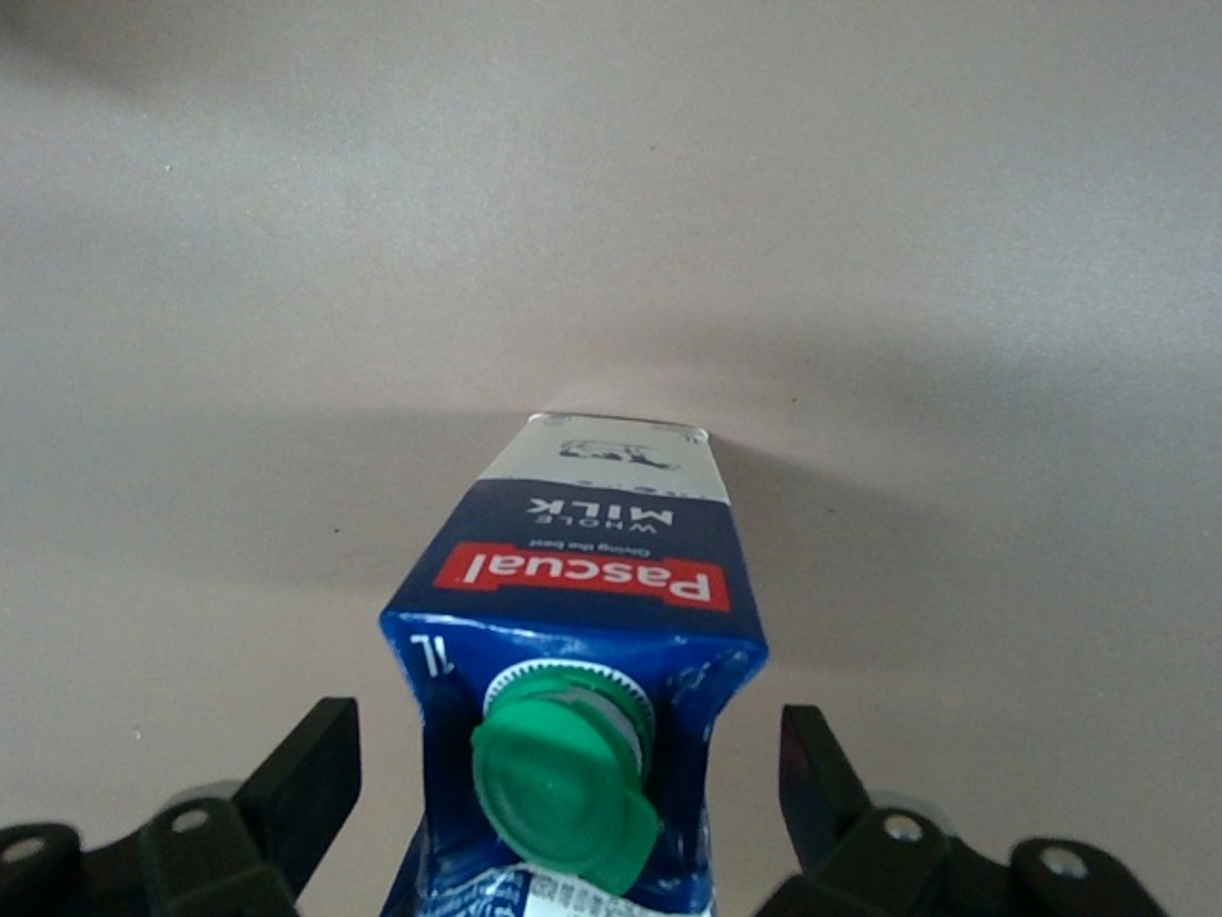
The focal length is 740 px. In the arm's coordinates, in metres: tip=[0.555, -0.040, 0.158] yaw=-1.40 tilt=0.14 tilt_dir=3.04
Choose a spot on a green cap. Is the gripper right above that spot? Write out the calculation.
Green cap: pixel (562, 740)
Going straight down, the gripper lands at: (570, 746)
Error right in the picture ≈ 0.004 m
Error up in the picture ≈ 0.027 m
Picture right, in the arm's axes = (cos(yaw), sin(yaw)) = (cos(-1.40), sin(-1.40)) = (0.170, -0.985)
Picture up, in the arm's axes = (-sin(yaw), cos(yaw)) = (0.985, 0.170)
Move = error right × picture right + error up × picture up = 0.004 × (0.170, -0.985) + 0.027 × (0.985, 0.170) = (0.027, 0.001) m
New position = tip + move = (0.555, -0.040) + (0.027, 0.001) = (0.582, -0.039) m
Length of the move = √(0.027² + 0.001²) = 0.027 m
Lined up (within 0.02 m)? 0.027 ≥ 0.02, so no
